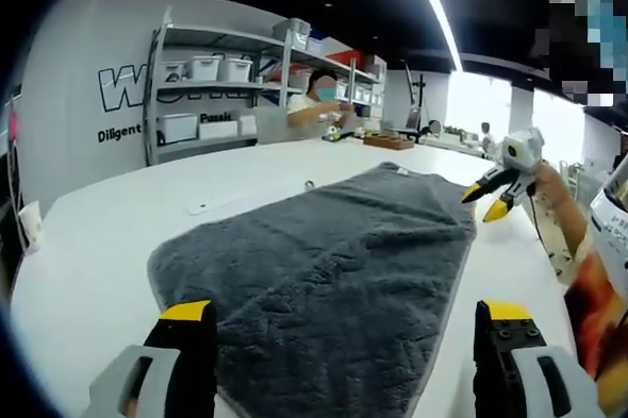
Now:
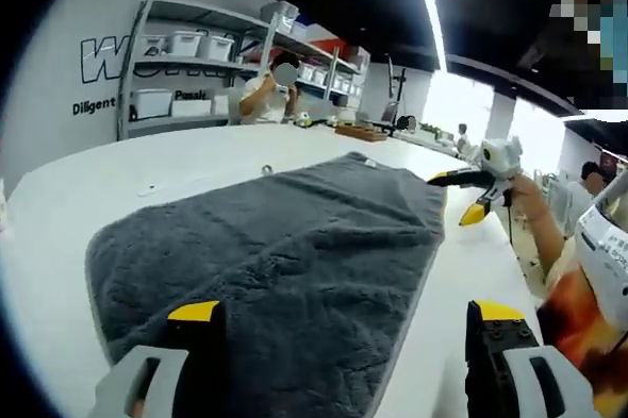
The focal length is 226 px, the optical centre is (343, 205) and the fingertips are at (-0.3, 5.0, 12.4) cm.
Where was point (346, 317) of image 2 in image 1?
[400, 302]
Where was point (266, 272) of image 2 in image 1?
[330, 270]
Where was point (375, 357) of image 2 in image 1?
[427, 331]
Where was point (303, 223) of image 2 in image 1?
[354, 229]
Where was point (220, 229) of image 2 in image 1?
[280, 238]
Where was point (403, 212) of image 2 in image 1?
[438, 213]
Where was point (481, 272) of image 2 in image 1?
[512, 265]
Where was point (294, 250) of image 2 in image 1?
[351, 251]
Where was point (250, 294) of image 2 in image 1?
[318, 288]
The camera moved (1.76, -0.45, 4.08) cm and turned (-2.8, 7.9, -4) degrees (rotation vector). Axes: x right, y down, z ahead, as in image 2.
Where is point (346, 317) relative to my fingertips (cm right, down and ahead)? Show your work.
In image 1: (400, 302)
Lens distortion: small
Corrected for the turn = (400, 302) rotated by (2.8, -7.9, 4) degrees = (361, 290)
Shift in y = 290 - 317 = -27 px
Pixels from centre = 290 - 205 = 85 px
Depth = (focal length * move down - pixels from centre * move ahead) / shift = (226 * (-0.45) - 85 * 4.08) / (-27) = (-101.7 - 346.8) / (-27) = -448.5 / (-27) = 16.6 cm
Right of the camera ~ 0.3 cm
Down from the camera ~ 9.0 cm
Offset = (right, down, depth) - fingertips = (0.3, 9.0, 16.6) - (-0.3, 5.0, 12.4) = (0.6, 4.0, 4.2) cm
Is that point where the fingertips would close? no
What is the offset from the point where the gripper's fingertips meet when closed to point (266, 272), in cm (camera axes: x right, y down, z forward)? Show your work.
In image 1: (330, 270)
Lens distortion: too large to triangulate
Depth by eye ~ 18.7 cm
Right of the camera ~ -6.8 cm
Down from the camera ~ 6.0 cm
Offset = (right, down, depth) - fingertips = (-6.8, 6.0, 18.7) - (-0.3, 5.0, 12.4) = (-6.5, 1.0, 6.3) cm
Is that point where the fingertips would close? no
